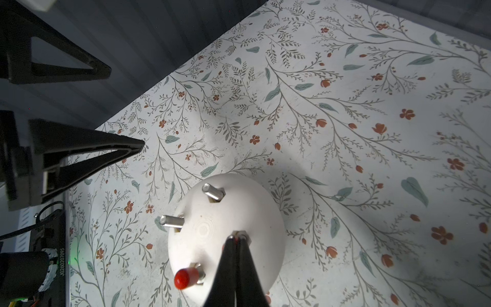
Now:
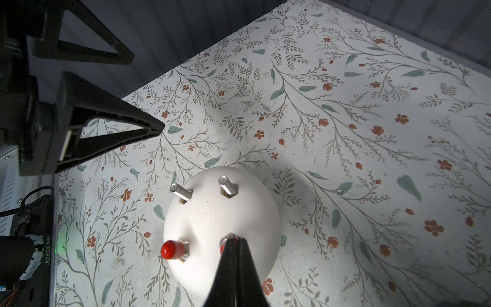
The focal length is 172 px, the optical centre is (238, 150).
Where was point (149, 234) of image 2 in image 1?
[151, 246]
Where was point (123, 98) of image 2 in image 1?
[122, 110]
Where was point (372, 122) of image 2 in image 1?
[373, 120]
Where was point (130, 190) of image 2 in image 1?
[132, 203]
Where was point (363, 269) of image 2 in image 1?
[363, 281]
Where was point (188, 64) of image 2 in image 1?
[183, 69]
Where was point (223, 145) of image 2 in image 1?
[219, 152]
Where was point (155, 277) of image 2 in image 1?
[158, 288]
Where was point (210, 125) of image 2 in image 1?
[205, 133]
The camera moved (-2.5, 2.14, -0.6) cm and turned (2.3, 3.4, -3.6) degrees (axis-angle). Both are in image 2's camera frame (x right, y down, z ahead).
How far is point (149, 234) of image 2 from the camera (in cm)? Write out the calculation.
Match in image 1: (151, 246)
Lens distortion: small, but non-square pixels can throw off triangulation
Depth ≈ 25.6 cm
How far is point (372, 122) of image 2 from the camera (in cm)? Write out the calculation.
Match in image 1: (373, 120)
Lens distortion: small
Without the rotation = (373, 120) rotated by (-2.3, -3.4, 3.6) degrees = (358, 136)
Disparity in x = 358 − 372 = -14 px
Pixels from centre = 358 − 238 = 120 px
Depth = (focal length × move right − pixels from centre × move ahead) ÷ disparity = (172 × (-2.5) − 120 × (-0.6)) ÷ (-14) = (-430 − (-72)) ÷ (-14) = -358 ÷ (-14) = 25.6 cm
